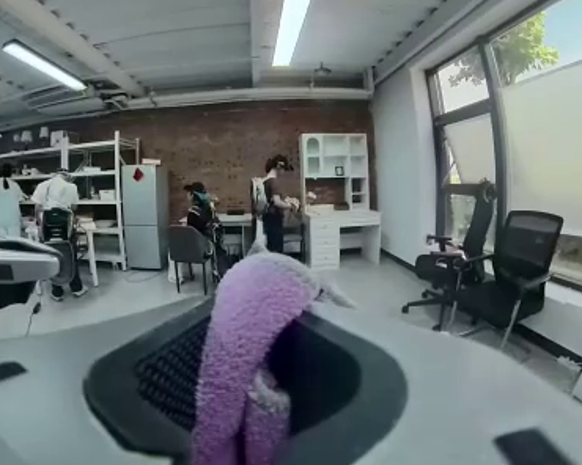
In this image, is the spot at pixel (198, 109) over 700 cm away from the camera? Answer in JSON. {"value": false}
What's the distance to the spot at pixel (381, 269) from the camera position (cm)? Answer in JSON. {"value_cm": 329.5}
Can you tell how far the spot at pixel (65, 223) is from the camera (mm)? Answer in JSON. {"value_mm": 1795}
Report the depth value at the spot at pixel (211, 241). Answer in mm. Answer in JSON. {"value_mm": 2430}
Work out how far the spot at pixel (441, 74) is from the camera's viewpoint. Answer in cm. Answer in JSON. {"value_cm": 238.5}
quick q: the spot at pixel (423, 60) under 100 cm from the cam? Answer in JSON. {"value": false}
